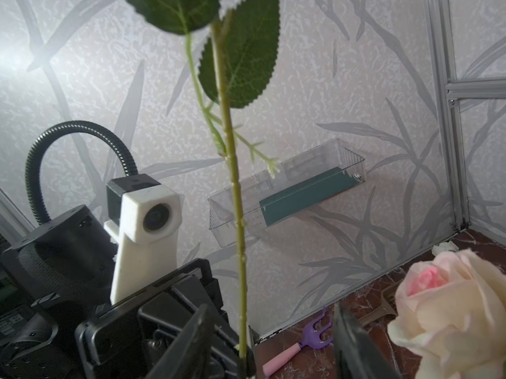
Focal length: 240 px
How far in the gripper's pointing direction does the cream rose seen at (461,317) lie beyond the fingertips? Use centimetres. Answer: 2.0
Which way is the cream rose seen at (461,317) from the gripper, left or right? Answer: right
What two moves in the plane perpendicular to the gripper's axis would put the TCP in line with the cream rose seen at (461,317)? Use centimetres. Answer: right by 10.6, then down by 3.3
